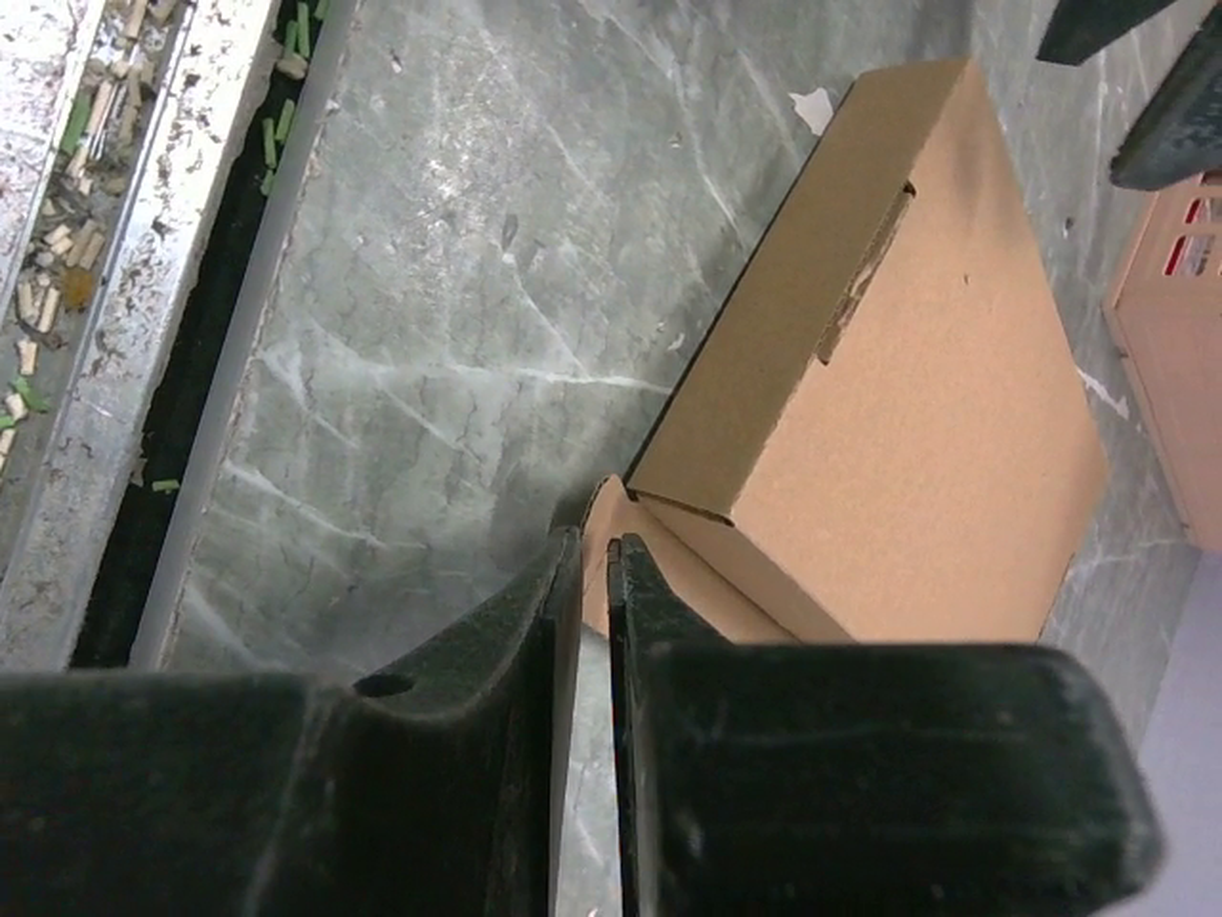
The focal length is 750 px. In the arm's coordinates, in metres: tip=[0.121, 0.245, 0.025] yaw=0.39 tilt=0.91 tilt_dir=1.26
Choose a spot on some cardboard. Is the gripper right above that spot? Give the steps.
Cardboard: at (875, 453)
Spot straight below the gripper: (552, 513)
Gap right in the image ≈ 0.070 m
Gap up in the image ≈ 0.009 m
Image right, in the arm's axes = (cos(yaw), sin(yaw)) = (cos(0.39), sin(0.39)) = (0.925, 0.380)
Image up, in the arm's axes = (-sin(yaw), cos(yaw)) = (-0.380, 0.925)
Move = gap right × image right + gap up × image up = 0.070 × (0.925, 0.380) + 0.009 × (-0.380, 0.925) = (0.061, 0.035) m
Goal = tip + move = (0.121, 0.245) + (0.061, 0.035) = (0.182, 0.280) m
Distance to move = √(0.061² + 0.035²) = 0.070 m
Lined up (within 0.02 m)? 0.070 ≥ 0.02, so no
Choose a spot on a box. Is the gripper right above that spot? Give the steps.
Box: at (1159, 314)
Spot straight below the gripper: (552, 513)
Gap right in the image ≈ 0.324 m
Gap up in the image ≈ 0.034 m
Image right, in the arm's axes = (cos(yaw), sin(yaw)) = (cos(0.39), sin(0.39)) = (0.925, 0.380)
Image up, in the arm's axes = (-sin(yaw), cos(yaw)) = (-0.380, 0.925)
Move = gap right × image right + gap up × image up = 0.324 × (0.925, 0.380) + 0.034 × (-0.380, 0.925) = (0.287, 0.155) m
Goal = tip + move = (0.121, 0.245) + (0.287, 0.155) = (0.408, 0.400) m
Distance to move = √(0.287² + 0.155²) = 0.326 m
Lined up (within 0.02 m)? 0.326 ≥ 0.02, so no
